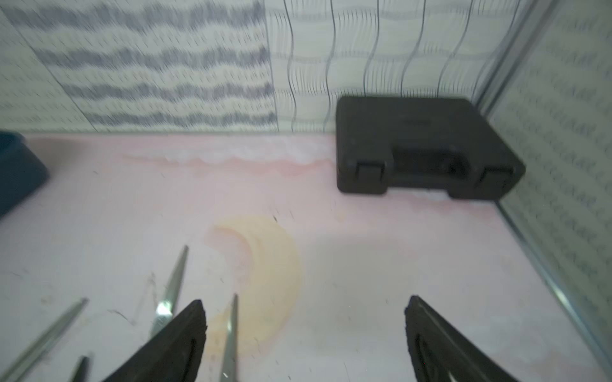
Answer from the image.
> In this wrist-cam shot, is the closed black hard case seen at (420, 145) right of the fingers? Return a boolean.
true
> How far ahead along the tool axis is the closed black hard case seen at (420, 145) from the TCP? Round it. Tell me briefly.
I'd say 22 cm.
